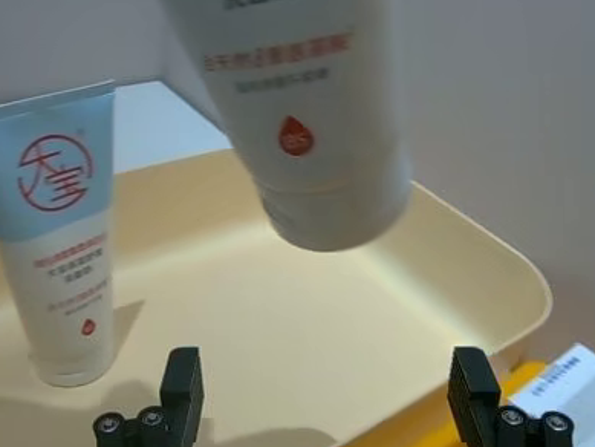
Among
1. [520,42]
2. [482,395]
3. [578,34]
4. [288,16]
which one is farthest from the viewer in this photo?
[520,42]

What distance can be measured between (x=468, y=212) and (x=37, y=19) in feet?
1.747

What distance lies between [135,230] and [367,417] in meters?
0.213

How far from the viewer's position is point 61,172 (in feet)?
0.957

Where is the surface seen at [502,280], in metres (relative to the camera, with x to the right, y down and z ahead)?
(0.134, 0.038, 0.394)

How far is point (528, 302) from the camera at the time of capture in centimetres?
37.2

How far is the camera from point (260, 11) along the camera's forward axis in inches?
5.17

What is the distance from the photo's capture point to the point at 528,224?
1.240 ft

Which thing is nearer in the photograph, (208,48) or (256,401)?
(208,48)

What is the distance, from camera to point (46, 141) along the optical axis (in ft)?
0.924

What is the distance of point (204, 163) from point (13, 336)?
17.8 centimetres

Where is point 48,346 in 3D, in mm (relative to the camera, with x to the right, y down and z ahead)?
(-140, 69, 333)

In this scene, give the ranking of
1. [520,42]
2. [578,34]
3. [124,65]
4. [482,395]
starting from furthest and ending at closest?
[124,65] > [520,42] > [578,34] > [482,395]

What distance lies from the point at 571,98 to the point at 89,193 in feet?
0.869

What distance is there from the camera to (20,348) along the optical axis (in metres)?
0.377

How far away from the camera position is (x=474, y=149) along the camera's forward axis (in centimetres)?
39.8

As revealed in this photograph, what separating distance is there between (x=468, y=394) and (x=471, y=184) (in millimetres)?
269

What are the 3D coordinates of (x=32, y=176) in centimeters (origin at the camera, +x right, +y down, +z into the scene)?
(-12.4, -2.2, 28.1)

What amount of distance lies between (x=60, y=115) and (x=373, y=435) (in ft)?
0.676

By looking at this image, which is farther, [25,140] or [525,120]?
[525,120]

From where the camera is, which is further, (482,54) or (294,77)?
(482,54)

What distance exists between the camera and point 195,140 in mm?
638

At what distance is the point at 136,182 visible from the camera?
0.424 metres
